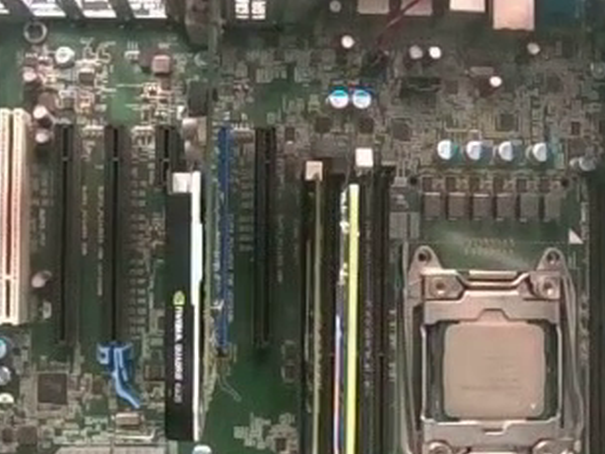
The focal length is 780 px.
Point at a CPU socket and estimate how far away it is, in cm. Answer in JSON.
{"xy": [490, 380], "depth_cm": 32.5}
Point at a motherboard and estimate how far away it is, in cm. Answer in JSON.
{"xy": [321, 337], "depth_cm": 32.1}
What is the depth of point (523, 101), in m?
0.34
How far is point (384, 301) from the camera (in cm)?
32.6
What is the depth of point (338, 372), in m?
0.32
